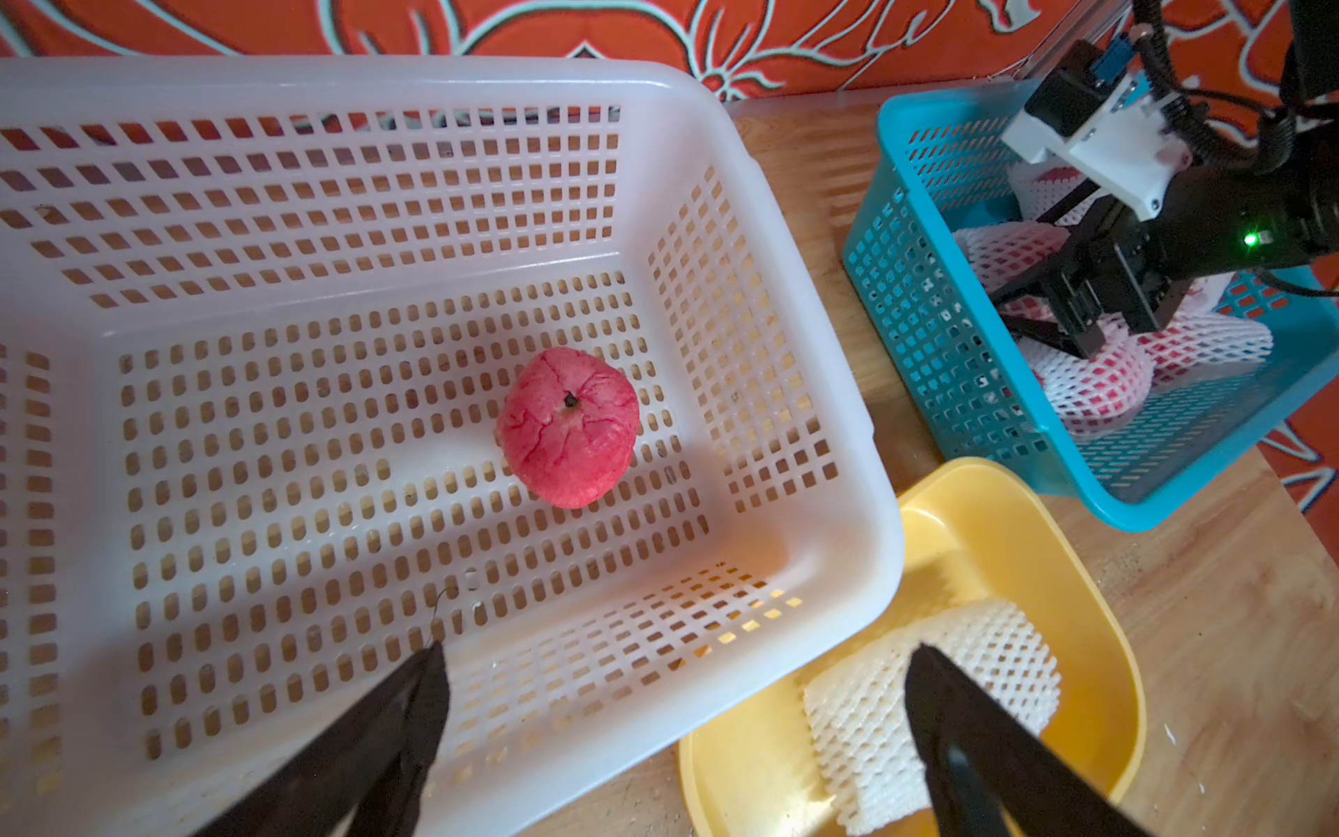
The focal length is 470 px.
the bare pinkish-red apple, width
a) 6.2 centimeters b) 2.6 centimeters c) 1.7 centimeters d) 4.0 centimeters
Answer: a
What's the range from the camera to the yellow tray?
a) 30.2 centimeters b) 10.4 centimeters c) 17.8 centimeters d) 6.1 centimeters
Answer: a
